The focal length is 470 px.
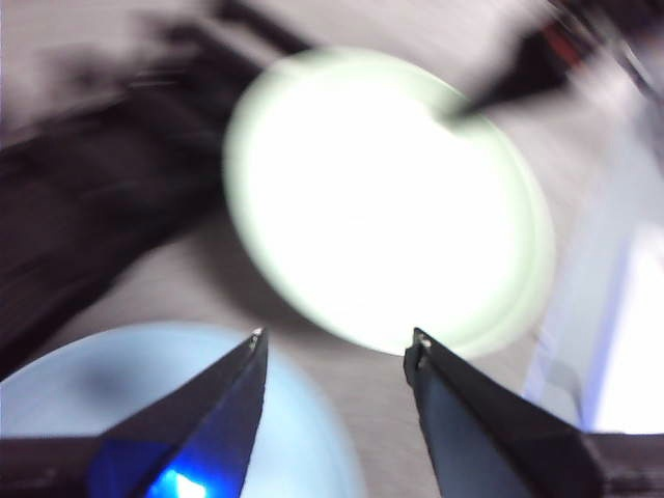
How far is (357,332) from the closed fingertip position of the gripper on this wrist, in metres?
0.177

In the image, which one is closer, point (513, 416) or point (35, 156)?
point (513, 416)

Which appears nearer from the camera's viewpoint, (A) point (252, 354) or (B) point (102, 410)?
(A) point (252, 354)

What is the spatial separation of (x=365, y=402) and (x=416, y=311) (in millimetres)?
69

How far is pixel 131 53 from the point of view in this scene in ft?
1.341

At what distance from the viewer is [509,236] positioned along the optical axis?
0.363m

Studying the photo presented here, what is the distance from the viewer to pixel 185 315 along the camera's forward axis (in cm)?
29.0

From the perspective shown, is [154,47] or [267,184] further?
[154,47]

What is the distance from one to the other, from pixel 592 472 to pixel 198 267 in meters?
0.285

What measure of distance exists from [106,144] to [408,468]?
0.279 metres

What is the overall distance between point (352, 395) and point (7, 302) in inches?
7.94

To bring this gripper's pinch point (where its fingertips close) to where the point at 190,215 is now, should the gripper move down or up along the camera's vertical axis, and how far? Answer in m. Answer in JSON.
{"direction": "up", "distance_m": 0.051}

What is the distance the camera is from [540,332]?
346mm

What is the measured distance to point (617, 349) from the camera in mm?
370

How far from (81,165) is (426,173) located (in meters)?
0.232

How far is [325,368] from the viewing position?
0.969 feet

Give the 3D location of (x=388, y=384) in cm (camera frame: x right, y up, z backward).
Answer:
(3.1, -8.6, -30.1)

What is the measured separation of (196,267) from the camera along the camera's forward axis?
0.310m

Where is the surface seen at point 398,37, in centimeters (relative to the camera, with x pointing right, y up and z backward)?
(6.8, 24.5, -54.7)

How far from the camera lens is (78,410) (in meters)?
0.245

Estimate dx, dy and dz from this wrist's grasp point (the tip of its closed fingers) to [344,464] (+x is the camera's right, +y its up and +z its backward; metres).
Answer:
(0.003, -0.094, -0.135)

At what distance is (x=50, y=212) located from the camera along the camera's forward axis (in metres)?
0.279

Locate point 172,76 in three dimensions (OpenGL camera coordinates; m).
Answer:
(-0.125, 0.130, -0.354)

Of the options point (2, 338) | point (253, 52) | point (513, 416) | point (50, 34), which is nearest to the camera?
point (513, 416)

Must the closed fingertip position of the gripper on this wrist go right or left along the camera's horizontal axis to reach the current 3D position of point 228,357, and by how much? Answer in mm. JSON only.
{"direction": "left", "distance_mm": 26}

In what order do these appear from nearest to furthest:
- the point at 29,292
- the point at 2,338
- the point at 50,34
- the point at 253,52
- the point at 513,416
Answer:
1. the point at 513,416
2. the point at 2,338
3. the point at 29,292
4. the point at 253,52
5. the point at 50,34

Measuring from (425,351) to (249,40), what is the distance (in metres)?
0.317
